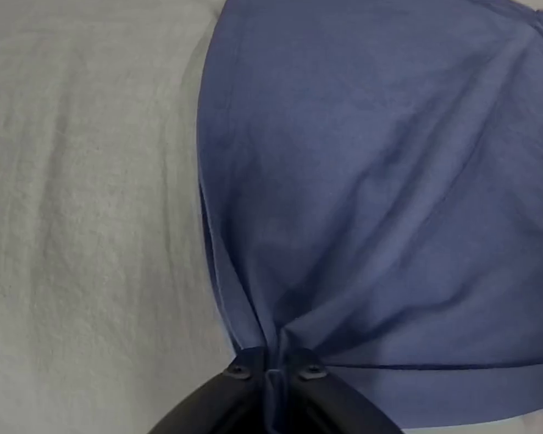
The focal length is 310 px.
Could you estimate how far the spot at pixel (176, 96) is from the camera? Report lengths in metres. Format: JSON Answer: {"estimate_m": 0.172}
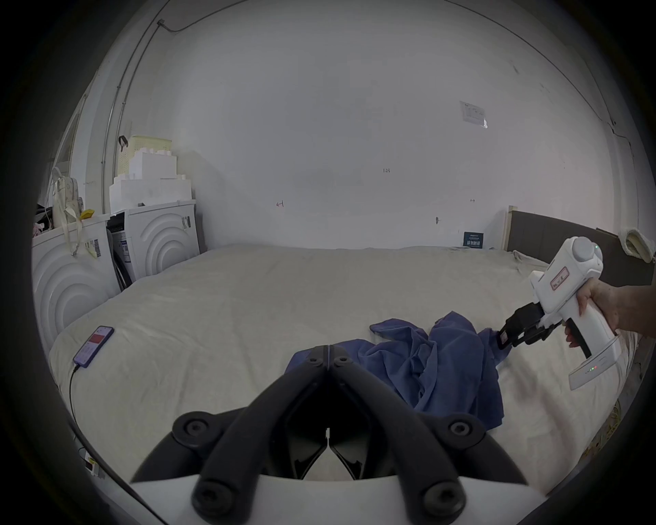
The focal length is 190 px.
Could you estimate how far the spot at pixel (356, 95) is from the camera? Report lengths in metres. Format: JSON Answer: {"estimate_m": 0.882}
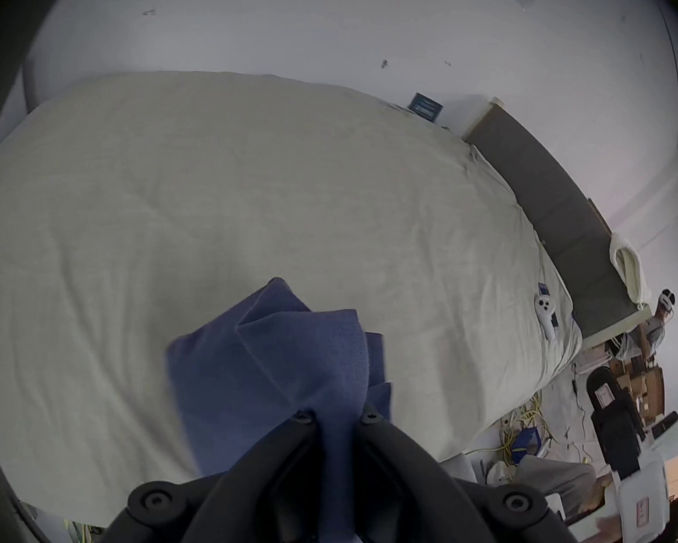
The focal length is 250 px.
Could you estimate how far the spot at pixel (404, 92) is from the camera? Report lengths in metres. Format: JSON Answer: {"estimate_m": 0.949}
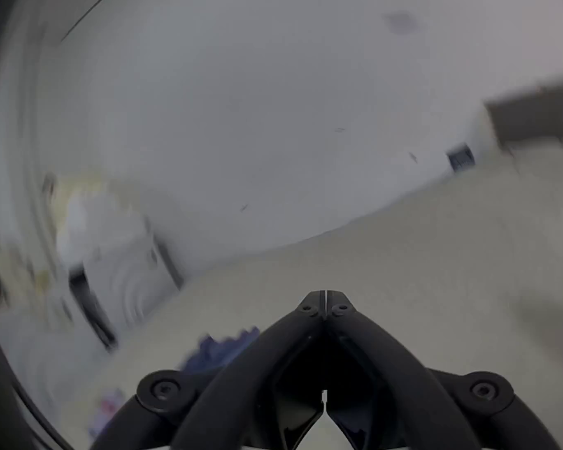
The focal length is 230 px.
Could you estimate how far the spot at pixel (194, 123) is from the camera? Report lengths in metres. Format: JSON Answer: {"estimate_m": 1.214}
